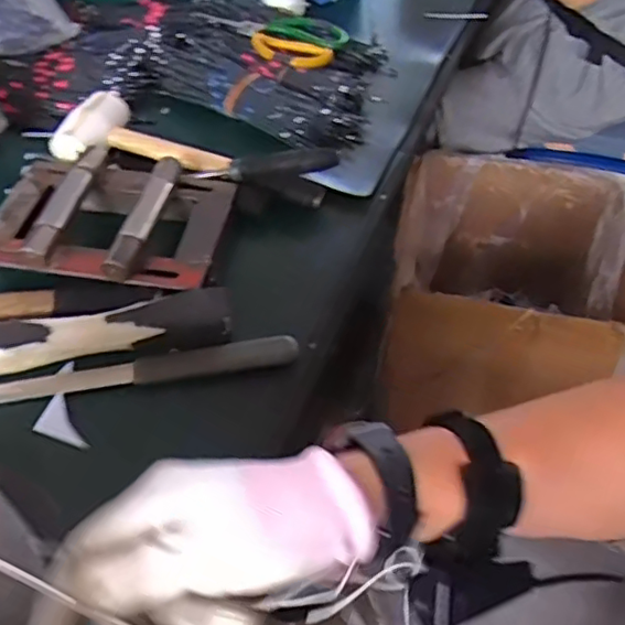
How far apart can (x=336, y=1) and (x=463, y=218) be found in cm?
48.9

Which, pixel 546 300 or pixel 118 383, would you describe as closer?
pixel 118 383

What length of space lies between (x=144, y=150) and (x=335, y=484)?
1.435 ft

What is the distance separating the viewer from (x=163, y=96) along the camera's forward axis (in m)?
0.73

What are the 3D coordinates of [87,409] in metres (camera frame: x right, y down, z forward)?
(-0.160, 0.069, 0.481)

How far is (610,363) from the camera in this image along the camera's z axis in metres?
1.02

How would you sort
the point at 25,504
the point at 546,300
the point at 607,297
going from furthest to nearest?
the point at 546,300
the point at 607,297
the point at 25,504

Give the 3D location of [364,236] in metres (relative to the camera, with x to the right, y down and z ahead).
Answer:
(0.053, -0.077, 0.661)

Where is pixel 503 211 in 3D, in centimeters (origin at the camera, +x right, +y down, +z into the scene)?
(36.1, -19.2, 122.2)

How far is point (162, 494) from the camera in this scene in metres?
0.32

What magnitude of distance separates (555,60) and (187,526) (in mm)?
1054

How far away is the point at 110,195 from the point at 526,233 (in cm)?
87.9

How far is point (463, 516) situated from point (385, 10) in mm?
814

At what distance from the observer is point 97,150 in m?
0.60

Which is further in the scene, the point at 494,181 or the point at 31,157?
the point at 494,181

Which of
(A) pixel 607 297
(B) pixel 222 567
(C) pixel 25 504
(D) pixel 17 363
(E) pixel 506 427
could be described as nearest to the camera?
(B) pixel 222 567

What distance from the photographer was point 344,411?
1257mm

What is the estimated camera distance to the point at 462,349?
40.74 inches

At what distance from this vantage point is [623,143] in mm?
1197

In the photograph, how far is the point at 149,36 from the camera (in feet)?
2.50

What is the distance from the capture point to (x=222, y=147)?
2.323 ft

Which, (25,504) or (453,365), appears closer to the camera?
(25,504)

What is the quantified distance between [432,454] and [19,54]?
2.151 ft
